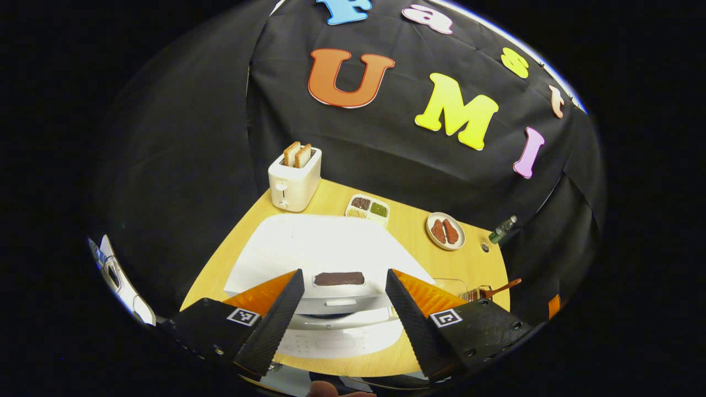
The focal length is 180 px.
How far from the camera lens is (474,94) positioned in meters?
0.441

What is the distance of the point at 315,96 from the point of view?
55.9cm

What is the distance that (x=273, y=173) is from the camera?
458mm

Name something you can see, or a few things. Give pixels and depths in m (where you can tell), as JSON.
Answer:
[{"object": "water bottle", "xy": [502, 229]}, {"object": "toaster", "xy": [294, 179], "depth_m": 0.460}, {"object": "white rice cooker", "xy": [336, 342]}]

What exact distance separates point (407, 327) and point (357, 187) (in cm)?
74.0

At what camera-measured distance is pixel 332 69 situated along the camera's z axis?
479mm

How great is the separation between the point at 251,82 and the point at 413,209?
0.929 metres

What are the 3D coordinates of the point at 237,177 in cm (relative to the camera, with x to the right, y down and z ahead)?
(-53.6, -11.7, 70.3)

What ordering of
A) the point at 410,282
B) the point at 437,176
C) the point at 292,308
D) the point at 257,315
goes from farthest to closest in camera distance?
the point at 437,176 → the point at 410,282 → the point at 292,308 → the point at 257,315

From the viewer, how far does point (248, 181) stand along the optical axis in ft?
2.546

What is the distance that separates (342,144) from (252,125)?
0.419 m

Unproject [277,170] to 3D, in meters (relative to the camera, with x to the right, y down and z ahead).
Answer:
(-0.206, -0.091, 0.461)

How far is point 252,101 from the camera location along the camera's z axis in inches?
21.79

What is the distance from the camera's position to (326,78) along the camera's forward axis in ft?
1.666

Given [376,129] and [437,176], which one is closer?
[376,129]

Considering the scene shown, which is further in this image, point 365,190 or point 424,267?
point 365,190

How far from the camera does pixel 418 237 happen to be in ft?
1.886

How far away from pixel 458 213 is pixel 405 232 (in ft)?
1.542
